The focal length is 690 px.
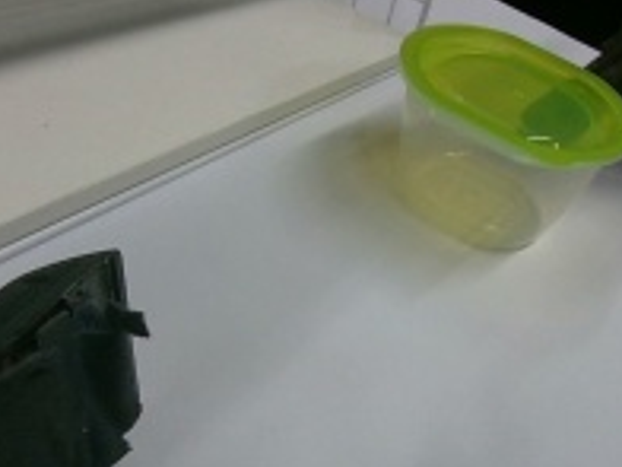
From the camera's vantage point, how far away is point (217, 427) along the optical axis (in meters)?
0.200

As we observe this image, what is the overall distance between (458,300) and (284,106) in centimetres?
12.4

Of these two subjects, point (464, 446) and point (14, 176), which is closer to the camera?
point (464, 446)

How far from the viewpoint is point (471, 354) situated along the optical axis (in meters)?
0.241

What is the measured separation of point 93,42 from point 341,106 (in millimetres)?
119

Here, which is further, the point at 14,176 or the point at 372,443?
the point at 14,176

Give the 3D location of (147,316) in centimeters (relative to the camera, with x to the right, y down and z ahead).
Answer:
(-5.1, 2.7, 22.7)

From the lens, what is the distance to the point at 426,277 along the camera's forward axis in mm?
269

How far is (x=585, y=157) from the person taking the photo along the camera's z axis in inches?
9.94

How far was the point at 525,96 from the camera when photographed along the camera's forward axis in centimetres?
31.1

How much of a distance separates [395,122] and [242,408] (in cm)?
19.9

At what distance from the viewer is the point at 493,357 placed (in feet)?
0.795

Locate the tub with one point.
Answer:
(506, 115)

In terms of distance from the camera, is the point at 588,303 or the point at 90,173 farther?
the point at 588,303

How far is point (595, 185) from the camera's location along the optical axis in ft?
1.163

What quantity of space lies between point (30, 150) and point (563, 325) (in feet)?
0.684

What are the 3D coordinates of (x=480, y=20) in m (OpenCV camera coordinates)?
(0.125, -0.155, 0.496)

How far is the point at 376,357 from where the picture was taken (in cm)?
23.2
